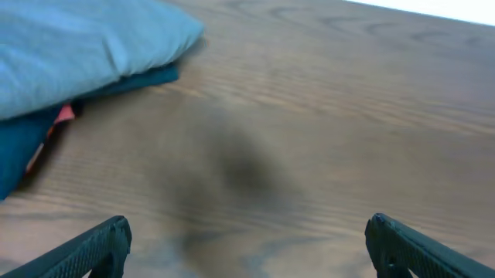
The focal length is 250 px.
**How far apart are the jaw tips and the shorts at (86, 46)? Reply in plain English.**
10.3 inches.

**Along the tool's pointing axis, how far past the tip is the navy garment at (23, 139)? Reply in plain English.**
Approx. 6.0 inches.

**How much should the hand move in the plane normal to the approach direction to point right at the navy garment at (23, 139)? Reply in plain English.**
The gripper should go 8.9 inches left and 1.5 inches down.

